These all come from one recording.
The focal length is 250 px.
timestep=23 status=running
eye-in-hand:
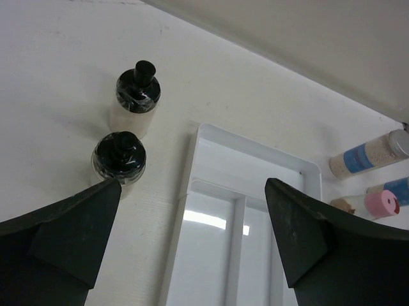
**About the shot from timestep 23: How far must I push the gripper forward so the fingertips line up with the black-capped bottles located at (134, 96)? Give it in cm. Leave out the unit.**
17.6

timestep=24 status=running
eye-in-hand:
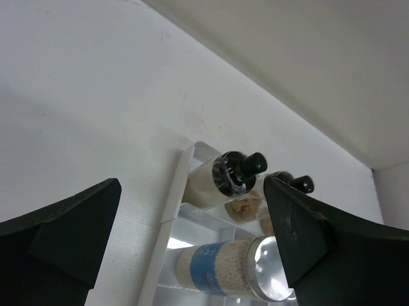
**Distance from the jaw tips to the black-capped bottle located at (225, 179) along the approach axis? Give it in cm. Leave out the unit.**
8.8

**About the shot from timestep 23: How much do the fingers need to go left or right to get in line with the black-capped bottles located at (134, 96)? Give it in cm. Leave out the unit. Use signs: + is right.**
-7.7

